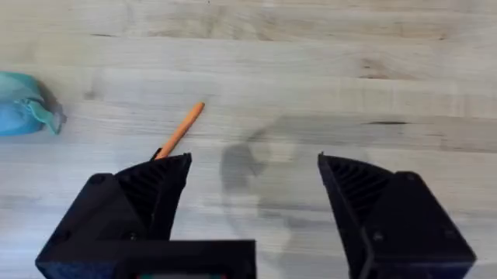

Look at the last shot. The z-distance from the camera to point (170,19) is 388 mm.
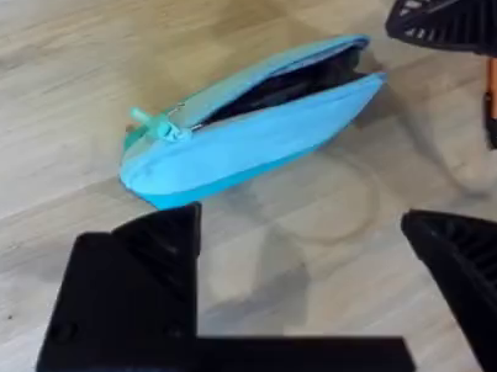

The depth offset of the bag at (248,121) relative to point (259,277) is -78 mm.
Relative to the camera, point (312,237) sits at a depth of 422 mm.
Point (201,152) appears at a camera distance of 331 mm.
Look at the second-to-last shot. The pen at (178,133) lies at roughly 376 mm from the camera.
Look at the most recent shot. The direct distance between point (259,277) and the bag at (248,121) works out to 149 mm.
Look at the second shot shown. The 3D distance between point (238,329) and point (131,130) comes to 197 mm.
